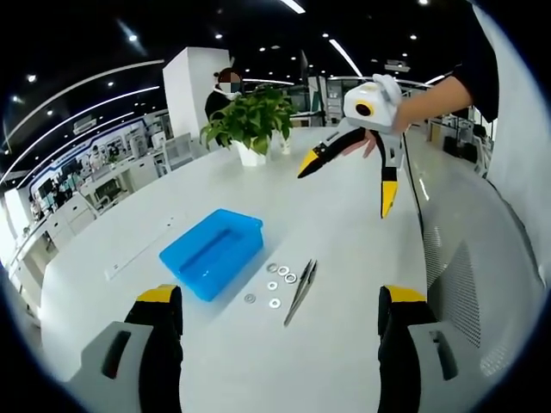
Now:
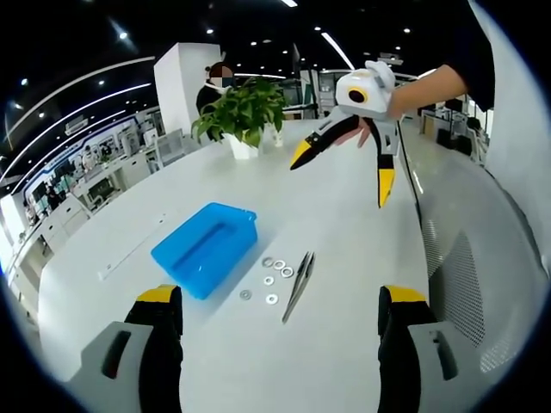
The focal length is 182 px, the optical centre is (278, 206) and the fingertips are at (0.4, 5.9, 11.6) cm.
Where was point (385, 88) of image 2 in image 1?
[391, 101]
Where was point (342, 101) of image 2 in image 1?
[349, 113]
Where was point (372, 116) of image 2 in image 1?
[378, 129]
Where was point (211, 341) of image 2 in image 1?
[214, 341]
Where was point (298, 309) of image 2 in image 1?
[300, 313]
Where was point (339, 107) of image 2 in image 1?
[346, 120]
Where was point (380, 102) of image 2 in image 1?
[386, 116]
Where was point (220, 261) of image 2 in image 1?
[227, 265]
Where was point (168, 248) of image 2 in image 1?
[176, 251]
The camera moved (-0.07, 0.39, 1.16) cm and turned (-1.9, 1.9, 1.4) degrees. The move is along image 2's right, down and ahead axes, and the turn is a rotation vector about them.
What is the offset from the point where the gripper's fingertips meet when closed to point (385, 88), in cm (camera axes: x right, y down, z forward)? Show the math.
Match in image 1: (391, 101)
Lens distortion: too large to triangulate
Depth by eye ≈ 17.1 cm
Right of the camera ≈ 14.0 cm
Down from the camera ≈ -15.7 cm
Offset = (right, down, depth) - fingertips = (14.0, -15.7, 17.1) - (0.4, 5.9, 11.6) = (13.6, -21.6, 5.5) cm
Between the fingers? no
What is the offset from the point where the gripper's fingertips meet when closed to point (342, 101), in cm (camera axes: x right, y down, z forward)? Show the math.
Match in image 1: (349, 113)
Lens distortion: too large to triangulate
Depth by eye ≈ 21.7 cm
Right of the camera ≈ 9.0 cm
Down from the camera ≈ -15.1 cm
Offset = (right, down, depth) - fingertips = (9.0, -15.1, 21.7) - (0.4, 5.9, 11.6) = (8.6, -21.0, 10.1) cm
Between the fingers? no
